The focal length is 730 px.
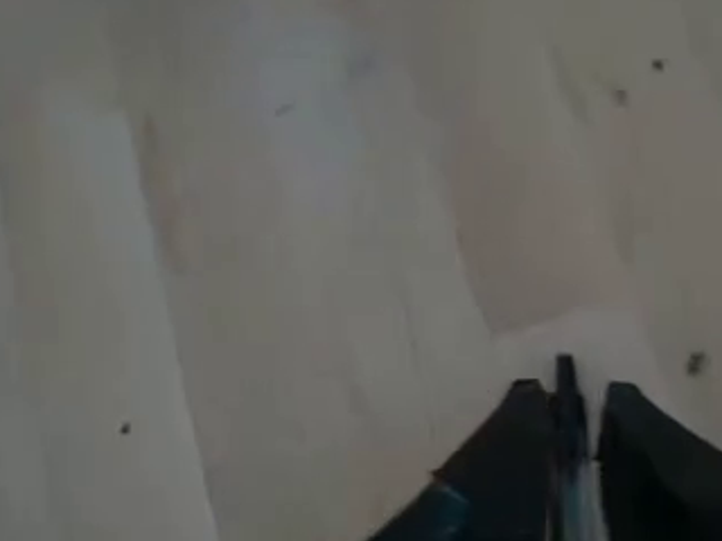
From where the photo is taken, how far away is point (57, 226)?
0.795ft

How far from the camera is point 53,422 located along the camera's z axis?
0.230 meters

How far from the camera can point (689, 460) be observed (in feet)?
0.237

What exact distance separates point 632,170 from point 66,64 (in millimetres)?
181

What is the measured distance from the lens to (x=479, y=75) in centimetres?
22.7

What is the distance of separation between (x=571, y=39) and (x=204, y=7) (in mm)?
118

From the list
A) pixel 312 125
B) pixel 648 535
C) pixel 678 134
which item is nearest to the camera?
pixel 648 535

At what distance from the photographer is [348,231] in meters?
0.225

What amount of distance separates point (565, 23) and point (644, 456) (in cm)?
18.4

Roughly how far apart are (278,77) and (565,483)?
151 millimetres

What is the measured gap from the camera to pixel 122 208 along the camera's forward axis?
24.0 cm

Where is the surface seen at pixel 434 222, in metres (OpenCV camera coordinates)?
(0.023, -0.015, 0.220)

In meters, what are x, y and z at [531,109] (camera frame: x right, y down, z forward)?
(0.053, -0.050, 0.222)

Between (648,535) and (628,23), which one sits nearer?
(648,535)

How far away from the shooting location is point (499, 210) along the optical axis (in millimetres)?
217

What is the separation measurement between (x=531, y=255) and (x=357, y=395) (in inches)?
2.56

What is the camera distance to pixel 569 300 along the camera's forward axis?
0.208 metres

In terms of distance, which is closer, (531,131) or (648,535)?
(648,535)

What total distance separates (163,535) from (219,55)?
14.5 centimetres

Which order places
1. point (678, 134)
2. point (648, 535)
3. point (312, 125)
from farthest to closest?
point (312, 125) → point (678, 134) → point (648, 535)

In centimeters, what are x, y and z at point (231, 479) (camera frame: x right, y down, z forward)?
(-3.6, 5.9, 21.7)

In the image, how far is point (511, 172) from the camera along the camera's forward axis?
219mm
